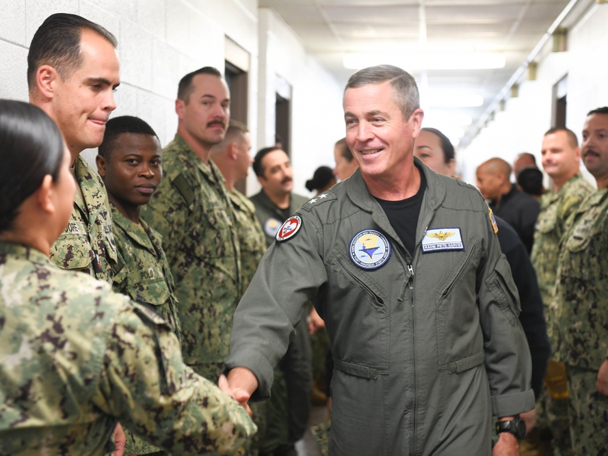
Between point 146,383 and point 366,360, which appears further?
point 366,360

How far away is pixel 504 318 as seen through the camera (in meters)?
1.93

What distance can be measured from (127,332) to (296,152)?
639 centimetres

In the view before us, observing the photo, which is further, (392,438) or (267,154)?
(267,154)

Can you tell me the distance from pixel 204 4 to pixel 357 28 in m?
2.81

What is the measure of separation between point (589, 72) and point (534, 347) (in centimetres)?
410

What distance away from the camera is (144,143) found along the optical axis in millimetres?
2508

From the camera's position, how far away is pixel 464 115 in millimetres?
13673

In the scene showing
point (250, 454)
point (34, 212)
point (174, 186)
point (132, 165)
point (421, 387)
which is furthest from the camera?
point (250, 454)

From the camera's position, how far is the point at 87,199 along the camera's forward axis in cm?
188

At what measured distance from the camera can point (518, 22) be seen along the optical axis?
645 cm

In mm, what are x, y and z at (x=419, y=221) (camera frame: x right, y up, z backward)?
(319, 17, -1895)

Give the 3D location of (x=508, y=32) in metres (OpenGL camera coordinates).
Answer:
(2.04, 1.96, -6.86)

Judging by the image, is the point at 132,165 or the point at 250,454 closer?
the point at 132,165

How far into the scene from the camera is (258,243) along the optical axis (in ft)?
11.7

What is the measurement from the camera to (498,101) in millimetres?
11791

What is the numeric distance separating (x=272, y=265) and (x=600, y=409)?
1969 millimetres

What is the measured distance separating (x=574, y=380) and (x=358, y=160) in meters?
2.02

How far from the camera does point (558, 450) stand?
3872 millimetres

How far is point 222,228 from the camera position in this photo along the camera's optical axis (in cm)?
303

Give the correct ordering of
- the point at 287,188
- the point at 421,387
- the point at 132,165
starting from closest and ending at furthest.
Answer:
the point at 421,387, the point at 132,165, the point at 287,188

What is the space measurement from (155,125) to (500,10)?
3.73m

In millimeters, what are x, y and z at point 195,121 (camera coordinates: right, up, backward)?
(-507, 501, -3224)
